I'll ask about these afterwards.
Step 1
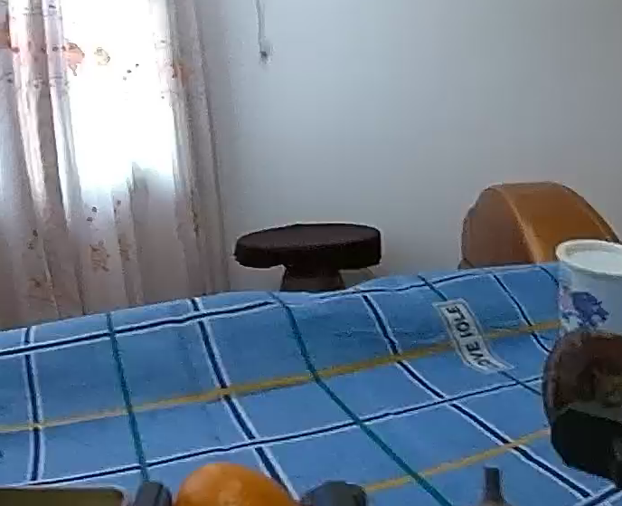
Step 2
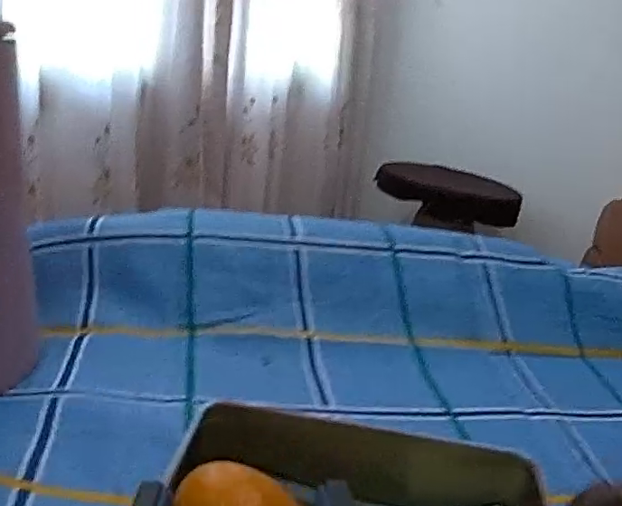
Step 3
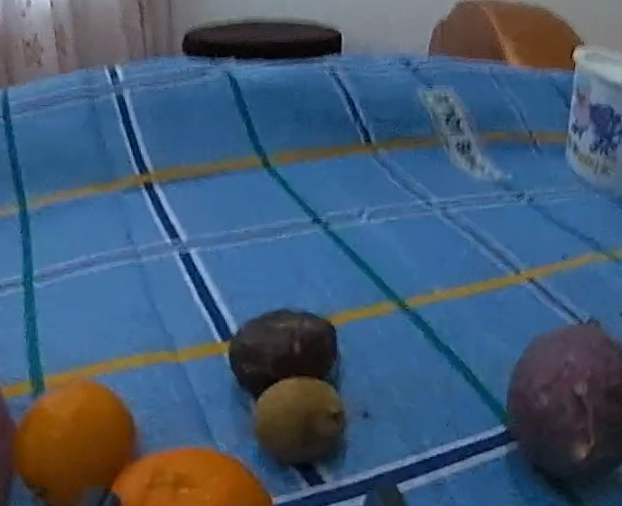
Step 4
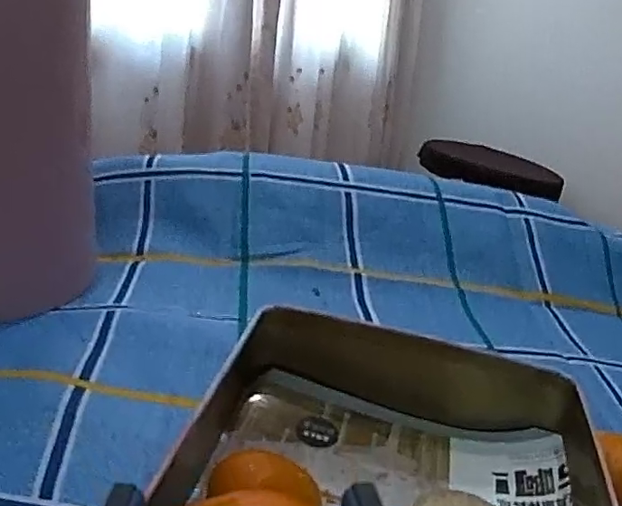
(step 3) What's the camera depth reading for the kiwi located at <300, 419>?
Maybe 0.16 metres.

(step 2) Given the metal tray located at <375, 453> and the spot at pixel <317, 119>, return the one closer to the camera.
The closer one is the metal tray located at <375, 453>.

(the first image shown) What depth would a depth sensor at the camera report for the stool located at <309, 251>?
2.18 metres or so.

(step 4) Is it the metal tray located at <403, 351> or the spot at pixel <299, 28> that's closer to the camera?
The metal tray located at <403, 351> is the nearer one.

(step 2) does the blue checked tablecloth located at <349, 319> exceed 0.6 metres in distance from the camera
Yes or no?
no

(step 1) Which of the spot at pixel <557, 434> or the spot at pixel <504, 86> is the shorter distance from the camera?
the spot at pixel <557, 434>

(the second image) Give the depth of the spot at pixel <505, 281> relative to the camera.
That's 0.44 metres.

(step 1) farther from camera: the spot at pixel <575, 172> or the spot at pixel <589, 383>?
The spot at pixel <575, 172>.

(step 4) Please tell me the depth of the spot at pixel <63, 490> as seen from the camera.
Depth: 0.18 metres.

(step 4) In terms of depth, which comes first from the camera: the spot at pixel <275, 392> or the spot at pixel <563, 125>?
Looks like the spot at pixel <275, 392>.

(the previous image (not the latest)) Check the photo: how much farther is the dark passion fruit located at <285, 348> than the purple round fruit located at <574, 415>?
Approximately 0.04 metres.

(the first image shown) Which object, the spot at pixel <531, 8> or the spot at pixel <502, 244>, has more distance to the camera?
Looks like the spot at pixel <531, 8>.

